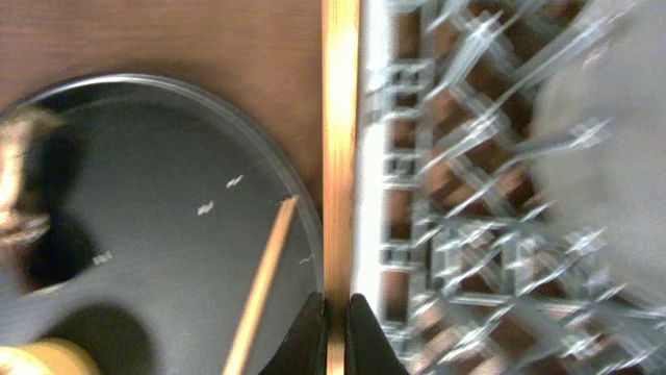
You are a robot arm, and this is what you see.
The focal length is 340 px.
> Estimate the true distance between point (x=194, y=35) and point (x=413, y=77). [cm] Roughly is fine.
The estimated distance from point (x=413, y=77) to point (x=194, y=35) is 19cm.
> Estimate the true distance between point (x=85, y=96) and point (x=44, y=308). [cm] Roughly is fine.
The estimated distance from point (x=44, y=308) to point (x=85, y=96) is 19cm.
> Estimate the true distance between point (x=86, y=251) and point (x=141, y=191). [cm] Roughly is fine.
The estimated distance from point (x=141, y=191) to point (x=86, y=251) is 7cm.
